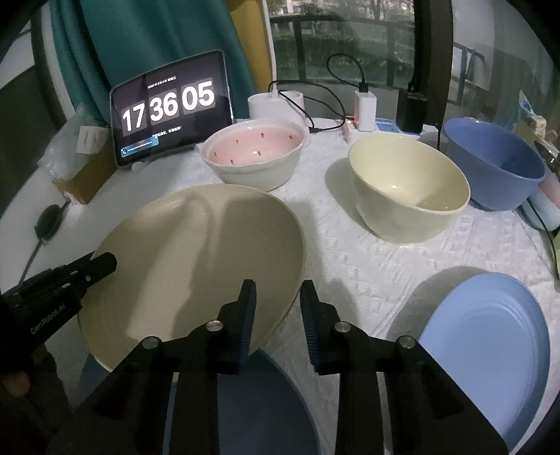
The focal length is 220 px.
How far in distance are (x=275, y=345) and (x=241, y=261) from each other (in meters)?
0.076

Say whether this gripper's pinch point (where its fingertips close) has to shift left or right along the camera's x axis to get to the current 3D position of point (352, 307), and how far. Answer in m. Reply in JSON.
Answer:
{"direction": "right", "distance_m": 0.057}

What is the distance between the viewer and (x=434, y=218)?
12.4 centimetres

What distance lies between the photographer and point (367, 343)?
0.064 m

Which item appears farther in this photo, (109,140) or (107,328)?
(109,140)

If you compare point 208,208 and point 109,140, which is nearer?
point 208,208

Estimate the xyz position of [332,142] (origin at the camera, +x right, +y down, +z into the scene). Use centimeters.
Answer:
(8.8, -13.7, 31.6)

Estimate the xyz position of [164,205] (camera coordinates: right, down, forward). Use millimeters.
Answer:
(-121, -25, 209)

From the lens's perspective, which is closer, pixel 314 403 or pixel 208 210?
pixel 314 403

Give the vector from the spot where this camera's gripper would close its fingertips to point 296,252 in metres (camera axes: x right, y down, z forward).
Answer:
(0.012, -0.020, 0.018)

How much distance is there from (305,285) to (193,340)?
0.209ft

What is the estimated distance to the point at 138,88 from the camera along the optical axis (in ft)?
0.928

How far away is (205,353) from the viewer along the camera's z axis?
6.1 centimetres

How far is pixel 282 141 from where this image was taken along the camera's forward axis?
26.6 cm

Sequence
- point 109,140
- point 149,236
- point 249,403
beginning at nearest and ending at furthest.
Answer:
point 249,403 → point 149,236 → point 109,140

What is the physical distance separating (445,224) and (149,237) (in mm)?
274

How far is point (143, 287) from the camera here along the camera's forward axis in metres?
0.171

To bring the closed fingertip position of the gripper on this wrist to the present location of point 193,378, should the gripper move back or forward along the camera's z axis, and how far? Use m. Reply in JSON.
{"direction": "back", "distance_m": 0.080}

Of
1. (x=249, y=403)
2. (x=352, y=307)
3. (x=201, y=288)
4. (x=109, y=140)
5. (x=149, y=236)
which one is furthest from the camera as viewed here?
(x=109, y=140)

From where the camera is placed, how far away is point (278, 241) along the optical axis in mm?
169

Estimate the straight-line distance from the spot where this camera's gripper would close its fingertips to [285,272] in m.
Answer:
0.023

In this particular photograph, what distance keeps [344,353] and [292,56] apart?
1957mm

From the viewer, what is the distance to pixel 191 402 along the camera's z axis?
0.041 meters

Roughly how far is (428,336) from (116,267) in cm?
27.0

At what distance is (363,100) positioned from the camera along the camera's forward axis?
250 millimetres

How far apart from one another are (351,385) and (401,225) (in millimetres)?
131

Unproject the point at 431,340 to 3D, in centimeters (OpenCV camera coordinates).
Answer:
(10.8, 7.9, 10.8)
